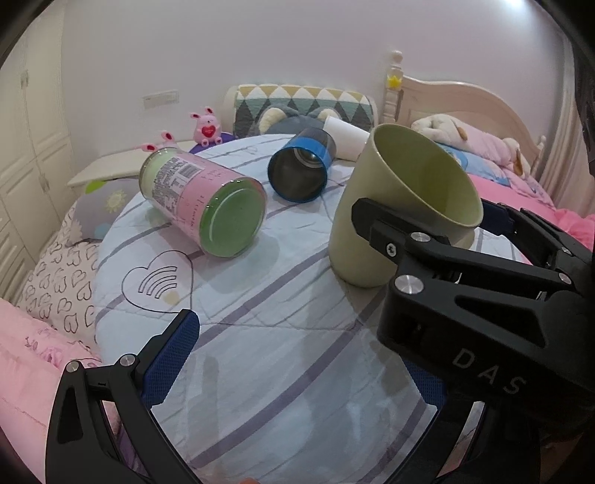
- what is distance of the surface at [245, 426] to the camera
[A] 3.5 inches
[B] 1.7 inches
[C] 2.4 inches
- A
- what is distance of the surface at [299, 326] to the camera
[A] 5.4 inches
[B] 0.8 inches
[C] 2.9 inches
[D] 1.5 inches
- A
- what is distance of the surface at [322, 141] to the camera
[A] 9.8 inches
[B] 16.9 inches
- A
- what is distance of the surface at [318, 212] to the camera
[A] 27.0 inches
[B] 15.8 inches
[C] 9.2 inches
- C
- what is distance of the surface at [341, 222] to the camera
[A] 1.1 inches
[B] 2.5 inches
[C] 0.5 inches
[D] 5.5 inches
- D
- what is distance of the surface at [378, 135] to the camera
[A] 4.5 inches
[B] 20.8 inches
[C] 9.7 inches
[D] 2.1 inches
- A
